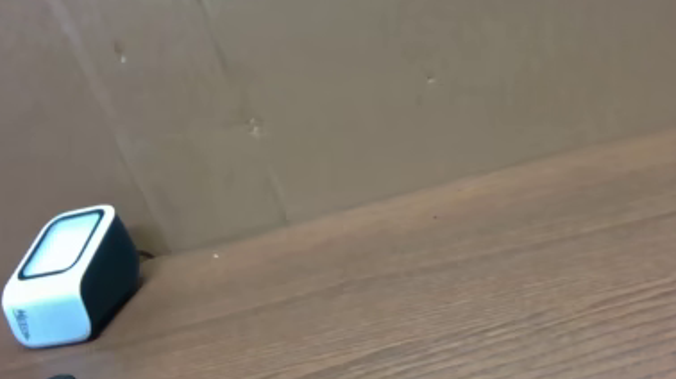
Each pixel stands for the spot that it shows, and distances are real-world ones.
point-to-point distance pixel [433, 50]–pixel [95, 310] - 40.6 centimetres
estimated depth of pixel [240, 254] - 62.7 centimetres
pixel [551, 177] distance from viewpoint - 55.1 centimetres
pixel [217, 154] camera range - 64.1 centimetres
distance from pixel [551, 177] to pixel [633, 177] - 7.8 centimetres
straight-line distance pixel [240, 254] to pixel [390, 326] - 24.7 centimetres
